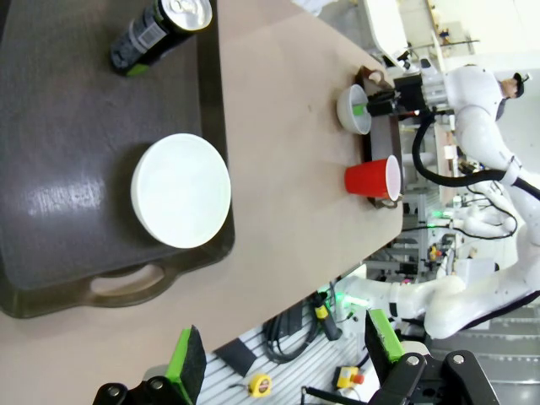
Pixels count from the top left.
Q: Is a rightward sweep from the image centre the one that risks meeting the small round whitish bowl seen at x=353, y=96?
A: Yes
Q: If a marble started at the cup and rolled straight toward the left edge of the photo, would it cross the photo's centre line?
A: Yes
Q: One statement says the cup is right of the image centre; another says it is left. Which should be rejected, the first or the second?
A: The second
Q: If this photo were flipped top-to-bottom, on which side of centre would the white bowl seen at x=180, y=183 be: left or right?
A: Left
